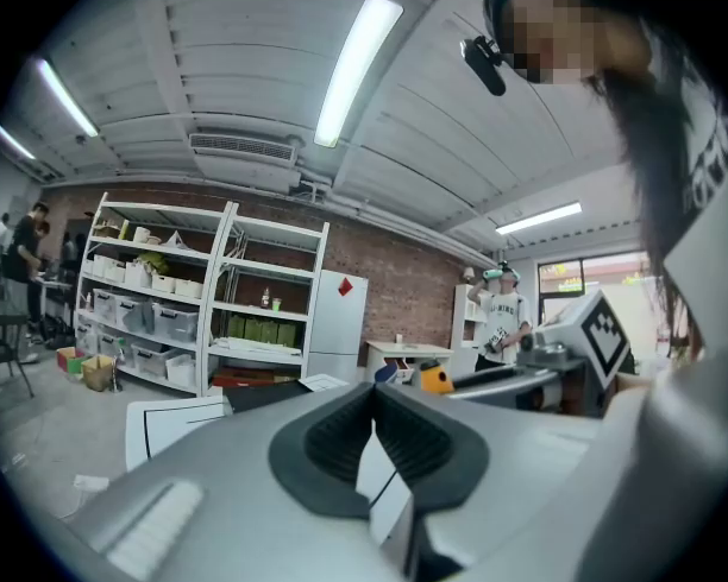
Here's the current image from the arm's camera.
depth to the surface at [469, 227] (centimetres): 293
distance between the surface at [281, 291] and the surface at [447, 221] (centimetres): 286
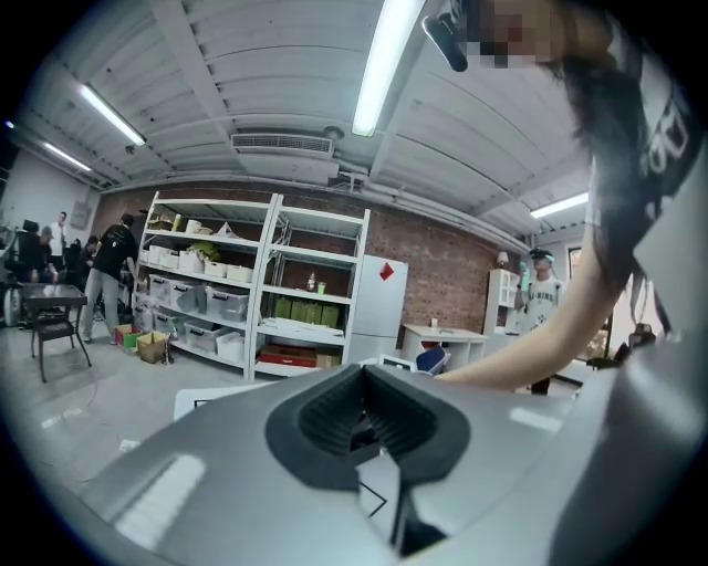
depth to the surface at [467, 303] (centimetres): 274
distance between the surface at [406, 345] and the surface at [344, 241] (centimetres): 176
